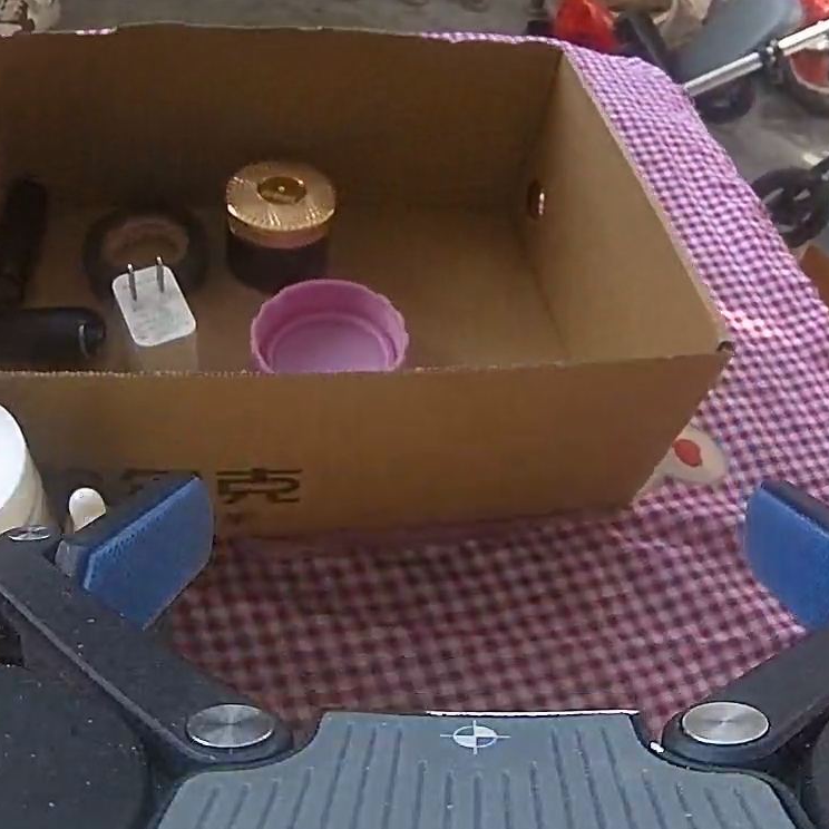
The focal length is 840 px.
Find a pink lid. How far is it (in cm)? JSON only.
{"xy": [329, 325], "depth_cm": 37.8}
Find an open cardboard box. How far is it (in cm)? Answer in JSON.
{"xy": [299, 435], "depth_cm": 25.6}
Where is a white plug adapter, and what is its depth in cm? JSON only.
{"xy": [156, 314], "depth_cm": 31.1}
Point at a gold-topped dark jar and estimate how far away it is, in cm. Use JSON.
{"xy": [279, 223], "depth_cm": 36.9}
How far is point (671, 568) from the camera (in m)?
0.33
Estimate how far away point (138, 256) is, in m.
0.38
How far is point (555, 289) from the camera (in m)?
0.42
